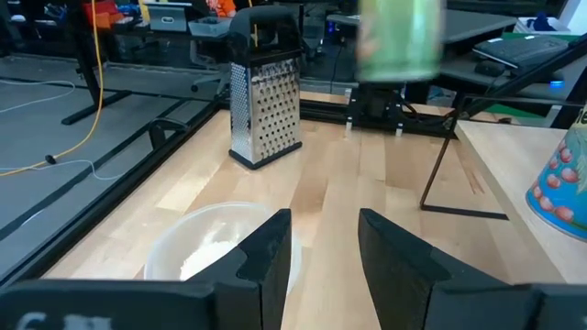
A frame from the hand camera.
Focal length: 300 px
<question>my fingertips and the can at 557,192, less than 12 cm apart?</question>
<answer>No.</answer>
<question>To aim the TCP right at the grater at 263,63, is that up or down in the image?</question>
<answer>Up.</answer>
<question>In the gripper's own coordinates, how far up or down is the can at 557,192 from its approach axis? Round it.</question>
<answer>Down 3 cm.</answer>
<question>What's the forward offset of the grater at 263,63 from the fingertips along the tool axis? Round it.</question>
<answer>About 37 cm.</answer>
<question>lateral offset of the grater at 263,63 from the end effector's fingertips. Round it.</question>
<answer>Left 6 cm.</answer>
